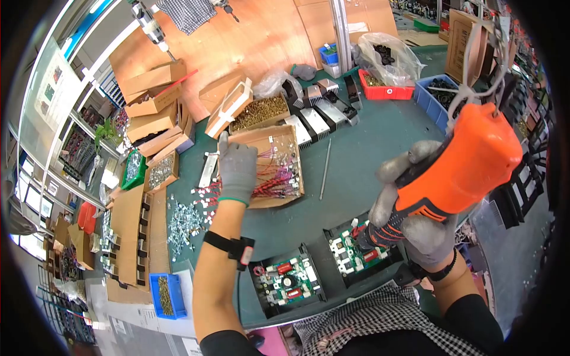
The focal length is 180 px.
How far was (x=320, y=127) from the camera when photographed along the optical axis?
525 mm

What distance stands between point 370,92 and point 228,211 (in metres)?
0.567

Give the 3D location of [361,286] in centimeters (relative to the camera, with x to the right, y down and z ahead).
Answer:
(17.4, 25.5, 31.3)

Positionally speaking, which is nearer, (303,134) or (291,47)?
(303,134)

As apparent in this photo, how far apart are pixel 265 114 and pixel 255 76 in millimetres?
281

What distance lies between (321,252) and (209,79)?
802mm

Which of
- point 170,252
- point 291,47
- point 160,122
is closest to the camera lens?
point 170,252

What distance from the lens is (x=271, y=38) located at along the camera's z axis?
65.5 cm

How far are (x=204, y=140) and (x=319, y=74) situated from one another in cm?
57.8

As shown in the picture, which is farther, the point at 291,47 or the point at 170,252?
the point at 291,47

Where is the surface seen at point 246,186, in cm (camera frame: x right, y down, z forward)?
(-6.8, 2.9, 34.0)

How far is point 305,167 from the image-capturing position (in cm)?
50.6

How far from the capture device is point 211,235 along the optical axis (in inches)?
11.24

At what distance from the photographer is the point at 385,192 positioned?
0.145 meters

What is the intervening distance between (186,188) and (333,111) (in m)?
0.566

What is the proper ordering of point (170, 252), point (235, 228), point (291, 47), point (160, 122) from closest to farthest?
point (235, 228)
point (170, 252)
point (160, 122)
point (291, 47)

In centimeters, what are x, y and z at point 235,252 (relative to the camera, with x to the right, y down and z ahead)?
(-8.1, 14.1, 28.7)

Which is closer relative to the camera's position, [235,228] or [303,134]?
[235,228]

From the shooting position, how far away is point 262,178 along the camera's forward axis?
19.23 inches

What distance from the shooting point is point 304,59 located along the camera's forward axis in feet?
2.313

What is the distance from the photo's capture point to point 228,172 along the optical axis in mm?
344

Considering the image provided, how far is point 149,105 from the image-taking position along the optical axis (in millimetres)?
490

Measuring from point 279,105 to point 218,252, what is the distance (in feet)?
1.766
